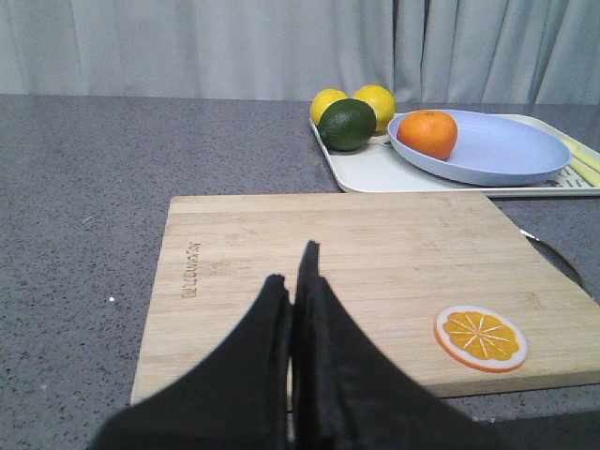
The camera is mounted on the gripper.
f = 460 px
Locate any tray with one point.
Answer: 376,173
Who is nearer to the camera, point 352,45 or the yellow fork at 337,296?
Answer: This image doesn't seem to have a yellow fork in it.
Is there a plate in view? Yes or no?
Answer: Yes
State how much farther from the camera point 458,234 is than point 373,278. (in cm)
Answer: By about 7 cm.
Point to the wooden cutting board, then give the depth in cm.
Answer: 376,254, 39 cm
Depth estimate for point 510,295, please. (in cm)
Answer: Approximately 35 cm.
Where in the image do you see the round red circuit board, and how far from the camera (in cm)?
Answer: This image doesn't seem to have a round red circuit board in it.
